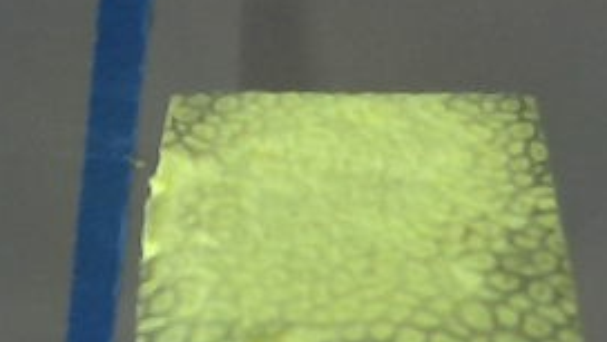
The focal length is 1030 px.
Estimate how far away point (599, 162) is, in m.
0.214
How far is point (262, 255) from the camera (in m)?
0.140
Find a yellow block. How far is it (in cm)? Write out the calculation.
Pixel: (353, 291)
Opposite edges: (137, 336), (583, 336)
Size in pixels = 583 - 137 = 446 px
Physical size ≈ 5.7 cm
Distance = focal length × physical size / size in pixels = 1030 × 5.7 / 446 = 13.2 cm
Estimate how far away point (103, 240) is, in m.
0.213
